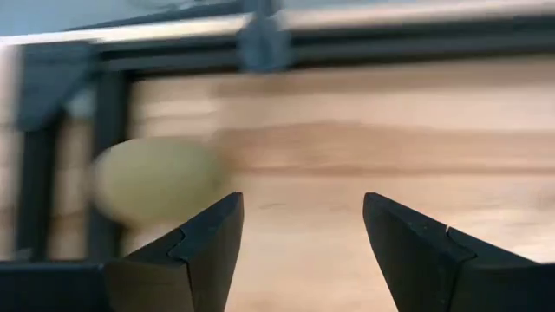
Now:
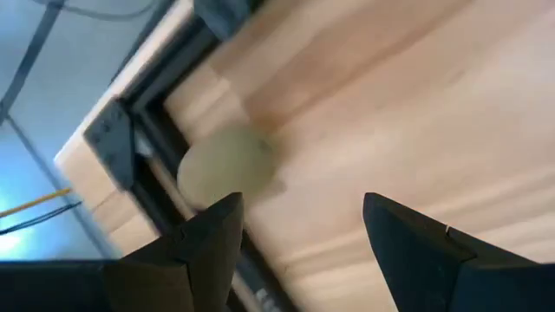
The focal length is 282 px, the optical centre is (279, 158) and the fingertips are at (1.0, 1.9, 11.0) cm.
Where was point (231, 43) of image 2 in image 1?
[245, 79]
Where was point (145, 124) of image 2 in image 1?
[102, 85]
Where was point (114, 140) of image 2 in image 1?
[49, 75]
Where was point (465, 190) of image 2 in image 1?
out of view
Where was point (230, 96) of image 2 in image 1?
[208, 119]
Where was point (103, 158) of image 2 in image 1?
[22, 83]
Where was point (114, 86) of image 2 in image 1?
[99, 31]
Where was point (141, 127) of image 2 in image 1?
[97, 86]
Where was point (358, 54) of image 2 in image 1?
[346, 157]
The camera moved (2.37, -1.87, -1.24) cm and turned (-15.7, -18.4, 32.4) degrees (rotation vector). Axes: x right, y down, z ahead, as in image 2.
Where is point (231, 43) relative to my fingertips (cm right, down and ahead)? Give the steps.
In image 1: (245, 79)
Lens distortion: small
With the camera's turn undone = (245, 79) rotated by (15.7, 18.4, -32.4) degrees = (269, 1)
Disparity in y = 1 - 43 = -42 px
Pixels from centre = 1 - 158 = -157 px
Depth = (focal length * move down - pixels from centre * move ahead) / disparity = (282 * (-1.87) - (-157) * (-1.24)) / (-42) = (-527.34 - 194.68) / (-42) = -722.02 / (-42) = 17.2 cm
Right of the camera = (x - centre x) * depth / focal length = (231 - 279) * 17.2 / 282 = -2.9 cm
Down from the camera = (y - centre y) * depth / focal length = (43 - 158) * 17.2 / 282 = -7.0 cm
Offset = (right, down, depth) - fingertips = (-2.9, -7.0, 17.2) - (1.0, 1.9, 11.0) = (-3.9, -8.9, 6.2) cm
Would closing now pinch that exact spot? no
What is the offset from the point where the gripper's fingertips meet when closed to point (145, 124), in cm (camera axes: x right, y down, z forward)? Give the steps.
In image 1: (102, 85)
Lens distortion: small
With the camera's turn undone = (102, 85) rotated by (15.7, 18.4, -32.4) degrees = (170, 94)
Disparity in y = 94 - 124 = -30 px
Pixels from centre = 94 - 158 = -64 px
Depth = (focal length * move down - pixels from centre * move ahead) / disparity = (282 * (-1.87) - (-64) * (-1.24)) / (-30) = (-527.34 - 79.36) / (-30) = -606.7 / (-30) = 20.2 cm
Right of the camera = (x - centre x) * depth / focal length = (145 - 279) * 20.2 / 282 = -9.6 cm
Down from the camera = (y - centre y) * depth / focal length = (124 - 158) * 20.2 / 282 = -2.4 cm
Offset = (right, down, depth) - fingertips = (-9.6, -2.4, 20.2) - (1.0, 1.9, 11.0) = (-10.6, -4.3, 9.2) cm
Would closing now pinch that exact spot? no
